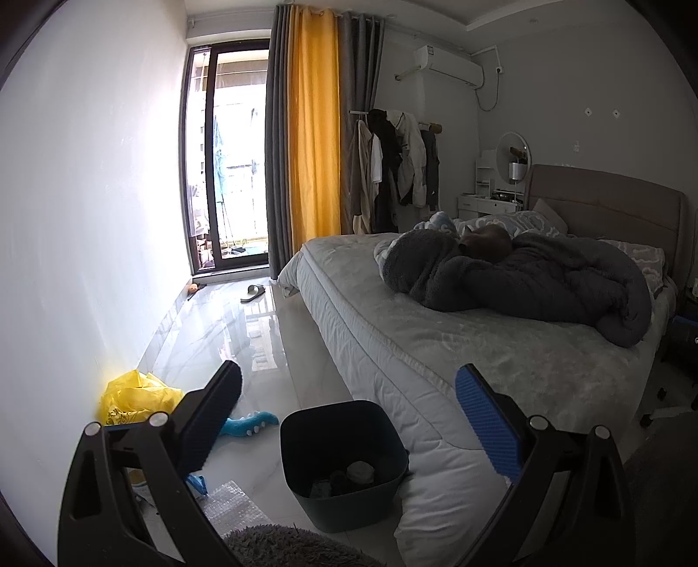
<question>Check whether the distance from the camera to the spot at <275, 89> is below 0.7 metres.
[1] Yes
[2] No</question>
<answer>2</answer>
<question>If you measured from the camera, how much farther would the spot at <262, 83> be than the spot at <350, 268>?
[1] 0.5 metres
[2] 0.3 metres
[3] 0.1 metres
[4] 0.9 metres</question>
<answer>4</answer>
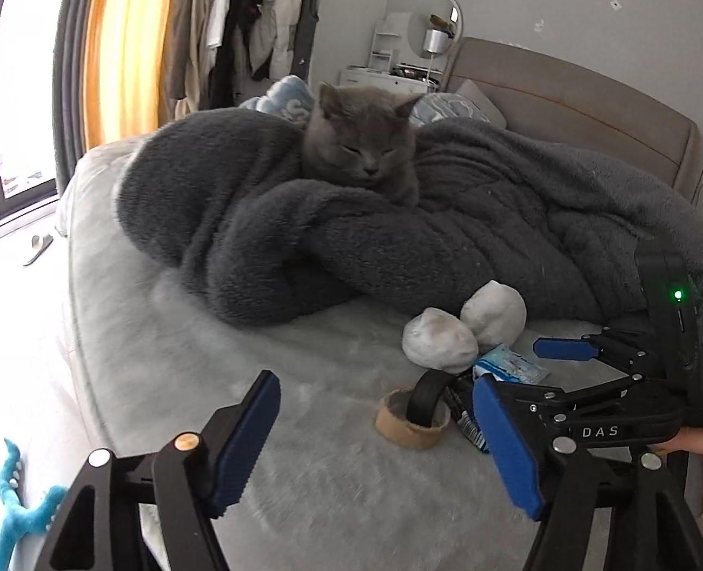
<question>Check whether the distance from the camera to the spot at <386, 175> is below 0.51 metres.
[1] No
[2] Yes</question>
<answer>2</answer>
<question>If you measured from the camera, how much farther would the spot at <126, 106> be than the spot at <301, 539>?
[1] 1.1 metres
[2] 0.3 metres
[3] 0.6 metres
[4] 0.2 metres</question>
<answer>1</answer>
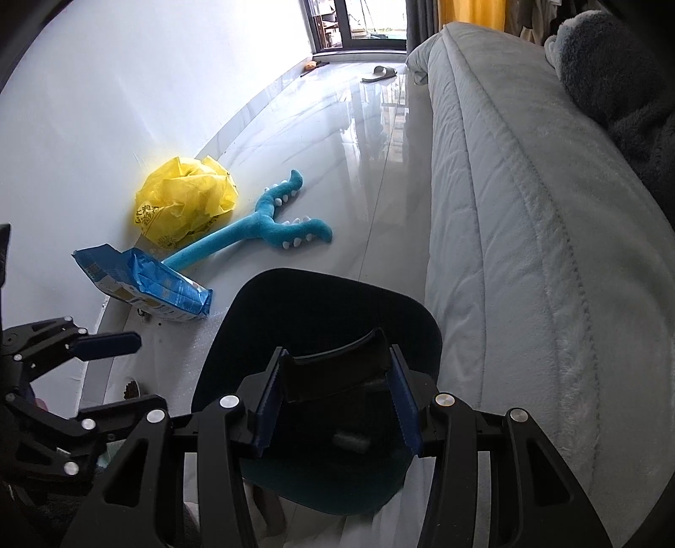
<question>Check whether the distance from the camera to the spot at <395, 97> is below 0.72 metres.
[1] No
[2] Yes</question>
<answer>1</answer>
